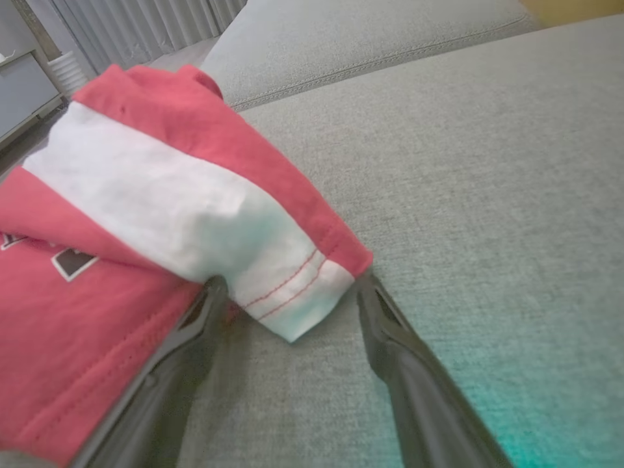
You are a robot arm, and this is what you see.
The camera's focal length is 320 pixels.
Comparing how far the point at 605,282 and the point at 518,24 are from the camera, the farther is the point at 518,24.
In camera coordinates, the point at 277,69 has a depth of 46.8 cm.
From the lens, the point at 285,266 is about 9.9 cm away.
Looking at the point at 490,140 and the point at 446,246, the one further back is the point at 490,140.
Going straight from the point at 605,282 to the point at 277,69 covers 46.6 cm.
